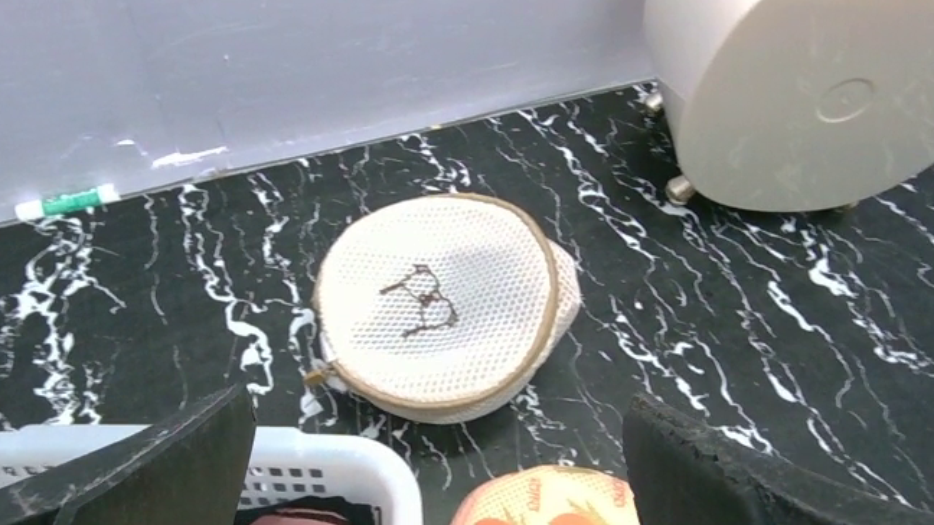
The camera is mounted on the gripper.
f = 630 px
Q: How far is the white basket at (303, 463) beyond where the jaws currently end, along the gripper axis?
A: Around 69 mm to go.
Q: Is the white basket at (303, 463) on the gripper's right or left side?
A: Left, as far as I can tell.
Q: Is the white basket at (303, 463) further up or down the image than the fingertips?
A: The white basket at (303, 463) is further down in the image.
